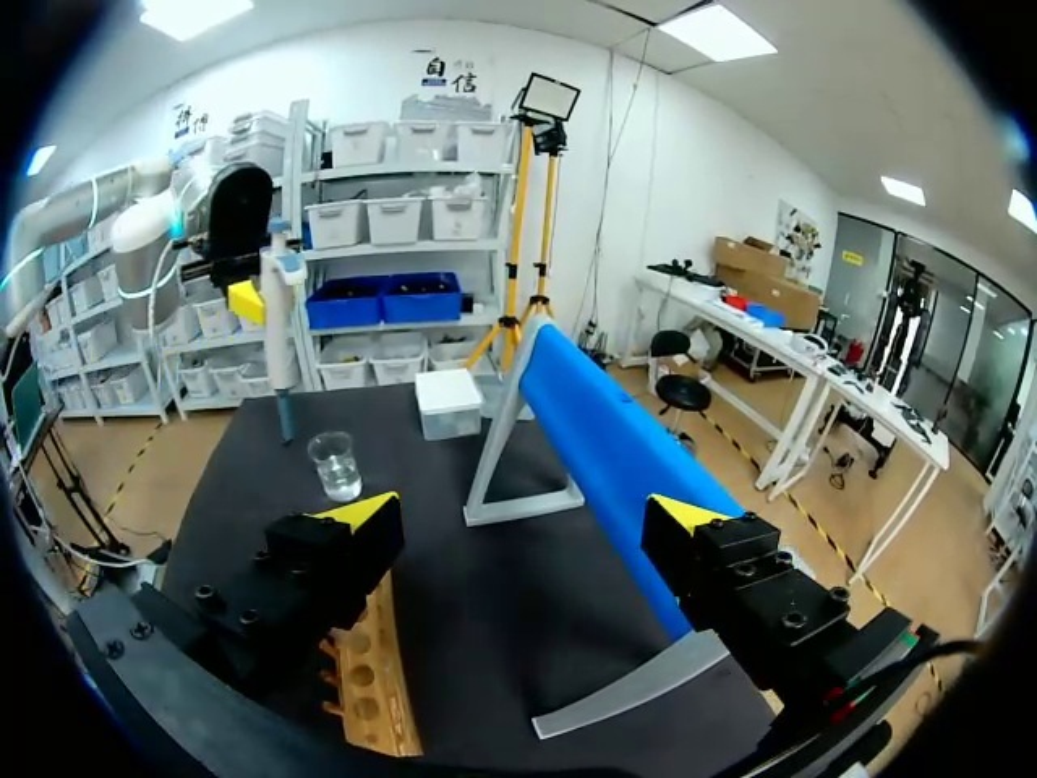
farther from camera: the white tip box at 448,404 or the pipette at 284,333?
the white tip box
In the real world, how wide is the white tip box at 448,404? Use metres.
roughly 0.106 metres
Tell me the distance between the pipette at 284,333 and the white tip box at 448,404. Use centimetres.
roughly 34.8 centimetres
